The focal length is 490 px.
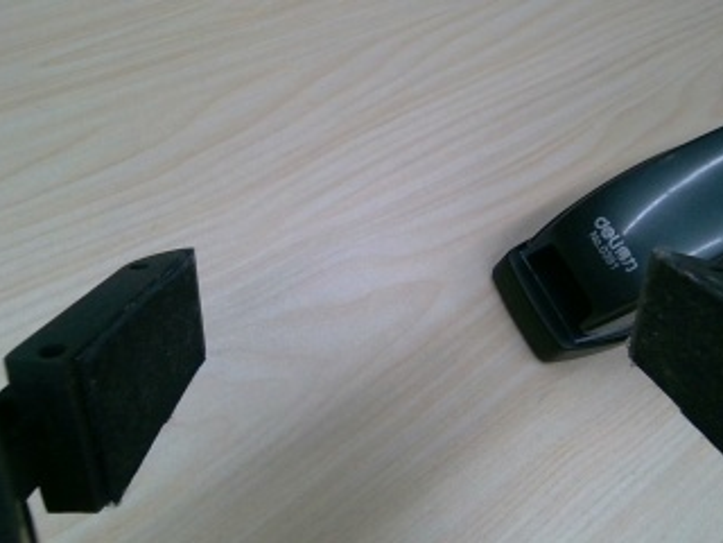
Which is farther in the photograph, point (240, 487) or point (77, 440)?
point (240, 487)

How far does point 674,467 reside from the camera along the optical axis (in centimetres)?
17.4

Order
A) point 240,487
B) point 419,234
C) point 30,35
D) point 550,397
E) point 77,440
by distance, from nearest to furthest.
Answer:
point 77,440 < point 240,487 < point 550,397 < point 419,234 < point 30,35

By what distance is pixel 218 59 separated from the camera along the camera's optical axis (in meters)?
0.245

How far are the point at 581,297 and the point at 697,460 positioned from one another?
0.074m

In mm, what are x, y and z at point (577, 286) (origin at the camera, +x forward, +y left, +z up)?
(185, -83, -6)

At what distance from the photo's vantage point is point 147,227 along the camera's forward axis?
0.656 ft

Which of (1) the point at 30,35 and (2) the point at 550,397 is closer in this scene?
(2) the point at 550,397

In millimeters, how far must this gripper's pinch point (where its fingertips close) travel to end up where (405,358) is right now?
79

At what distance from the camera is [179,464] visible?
16.1 centimetres

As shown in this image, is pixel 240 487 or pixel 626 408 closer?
pixel 240 487

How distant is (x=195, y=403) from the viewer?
0.170m

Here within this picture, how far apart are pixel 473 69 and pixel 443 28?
34 mm

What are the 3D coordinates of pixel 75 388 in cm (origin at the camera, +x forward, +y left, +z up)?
(6.2, 3.5, -1.4)

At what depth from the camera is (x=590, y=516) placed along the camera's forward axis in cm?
16.4

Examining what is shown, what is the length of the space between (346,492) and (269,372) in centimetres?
4.9

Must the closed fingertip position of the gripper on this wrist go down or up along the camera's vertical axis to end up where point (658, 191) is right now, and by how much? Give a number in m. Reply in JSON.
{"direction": "up", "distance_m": 0.030}

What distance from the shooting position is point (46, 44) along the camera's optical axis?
23.9 centimetres

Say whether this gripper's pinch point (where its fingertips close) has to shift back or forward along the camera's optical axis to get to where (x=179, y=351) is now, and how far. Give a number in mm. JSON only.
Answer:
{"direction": "back", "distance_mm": 22}

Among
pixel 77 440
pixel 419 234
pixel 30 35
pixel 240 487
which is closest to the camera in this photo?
pixel 77 440

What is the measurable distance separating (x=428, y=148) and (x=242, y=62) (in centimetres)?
10.2

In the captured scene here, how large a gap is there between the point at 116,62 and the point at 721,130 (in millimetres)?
260

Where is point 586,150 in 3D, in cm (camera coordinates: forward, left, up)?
(24.2, -11.4, 6.1)

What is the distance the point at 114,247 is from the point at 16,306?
0.038m

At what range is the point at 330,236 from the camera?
205 mm

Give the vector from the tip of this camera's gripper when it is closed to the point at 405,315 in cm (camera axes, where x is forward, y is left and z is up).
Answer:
(8.1, -0.2, -1.5)

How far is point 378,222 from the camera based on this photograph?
21.0 cm
